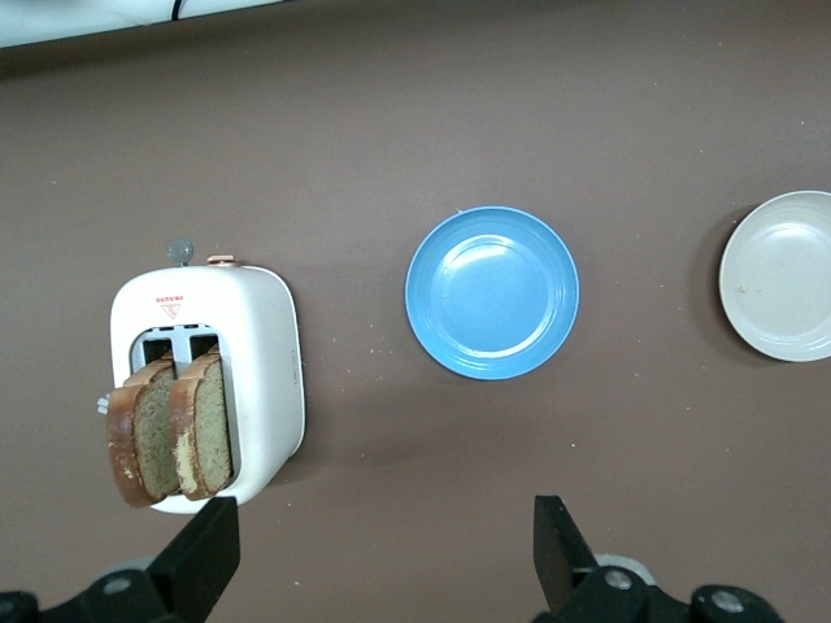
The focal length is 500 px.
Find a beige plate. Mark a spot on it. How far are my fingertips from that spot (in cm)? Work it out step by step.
Where the fingertips would meet: at (388, 507), depth ≈ 16.4 cm
Beige plate: at (783, 275), depth ≈ 59.4 cm
Forward = object depth - fingertip depth = 59.4 - 16.4 = 43.0 cm
Right of the fingertips ≈ 44.4 cm
Down from the fingertips ≈ -11.2 cm
Distance = √(forward² + right² + down²) = √(43.0² + 44.4² + (-11.2)²) = 62.8 cm
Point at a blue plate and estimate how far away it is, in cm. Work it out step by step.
Pixel: (491, 292)
Edges: (405, 293), (579, 293)
Size in pixels = 579 - 405 = 174 px
Actual size ≈ 19.9 cm
Depth = focal length × actual size / size in pixels = 500 × 19.9 / 174 = 57.2 cm
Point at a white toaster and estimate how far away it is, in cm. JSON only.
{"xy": [260, 351], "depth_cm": 45.3}
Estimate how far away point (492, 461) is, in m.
0.612
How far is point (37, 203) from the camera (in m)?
0.584
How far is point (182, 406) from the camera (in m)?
0.368
